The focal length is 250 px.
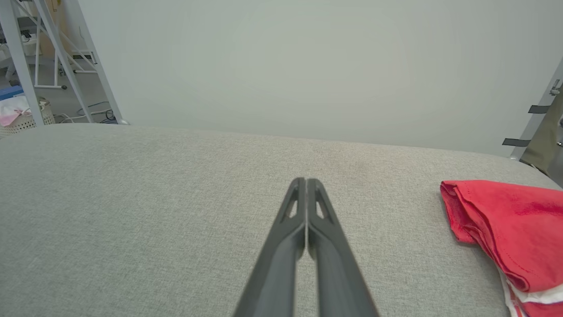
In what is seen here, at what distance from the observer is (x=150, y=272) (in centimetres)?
24.2

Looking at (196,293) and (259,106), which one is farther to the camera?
(259,106)

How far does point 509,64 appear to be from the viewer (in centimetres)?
51.4

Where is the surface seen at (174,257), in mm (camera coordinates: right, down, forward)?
(-107, 99, 254)

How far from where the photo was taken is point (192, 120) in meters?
0.80

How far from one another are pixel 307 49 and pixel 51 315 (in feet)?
2.01

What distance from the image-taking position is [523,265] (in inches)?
7.97

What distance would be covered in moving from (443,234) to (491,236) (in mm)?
47

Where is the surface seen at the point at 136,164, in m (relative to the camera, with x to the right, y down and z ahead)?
(-0.224, 0.009, 0.398)

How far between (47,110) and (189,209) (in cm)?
161.7

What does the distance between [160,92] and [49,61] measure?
252.7 centimetres

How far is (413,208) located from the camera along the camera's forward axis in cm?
30.2

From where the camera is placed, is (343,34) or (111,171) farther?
(343,34)

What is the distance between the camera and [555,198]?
0.27 m

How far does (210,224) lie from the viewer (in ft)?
0.94

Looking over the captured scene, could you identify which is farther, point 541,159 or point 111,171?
point 541,159

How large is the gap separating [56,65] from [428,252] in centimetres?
301.4

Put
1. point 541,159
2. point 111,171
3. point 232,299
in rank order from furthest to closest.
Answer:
point 541,159
point 111,171
point 232,299

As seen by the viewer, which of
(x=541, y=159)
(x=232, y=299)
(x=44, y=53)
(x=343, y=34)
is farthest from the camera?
(x=44, y=53)

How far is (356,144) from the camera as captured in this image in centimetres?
46.8

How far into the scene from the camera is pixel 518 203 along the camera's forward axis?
26.7 cm

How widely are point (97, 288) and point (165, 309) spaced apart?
0.241 ft

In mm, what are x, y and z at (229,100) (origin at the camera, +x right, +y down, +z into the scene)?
(-149, -164, 729)
